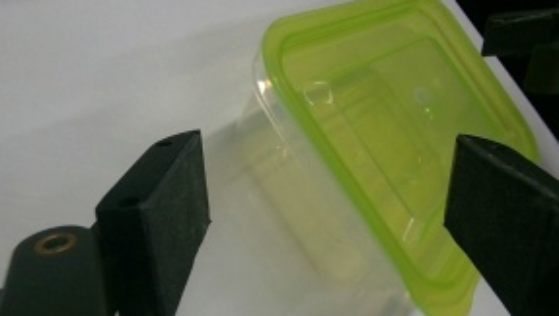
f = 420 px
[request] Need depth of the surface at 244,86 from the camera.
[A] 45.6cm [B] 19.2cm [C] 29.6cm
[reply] B
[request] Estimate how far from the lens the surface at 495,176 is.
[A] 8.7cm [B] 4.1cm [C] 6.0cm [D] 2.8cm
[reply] A
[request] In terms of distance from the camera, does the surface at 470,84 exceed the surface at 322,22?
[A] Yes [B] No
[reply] A
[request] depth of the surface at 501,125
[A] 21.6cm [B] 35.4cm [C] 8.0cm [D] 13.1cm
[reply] A
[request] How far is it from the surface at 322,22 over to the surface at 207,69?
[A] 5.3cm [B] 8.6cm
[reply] A
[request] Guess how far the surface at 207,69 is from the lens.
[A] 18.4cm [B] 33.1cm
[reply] A
